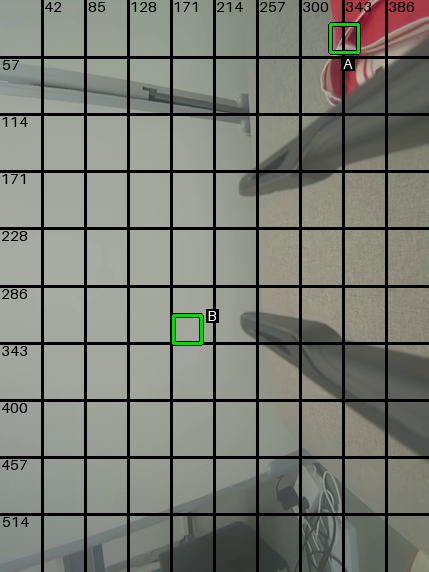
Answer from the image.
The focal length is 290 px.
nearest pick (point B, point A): point A
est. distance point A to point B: 25.5 in
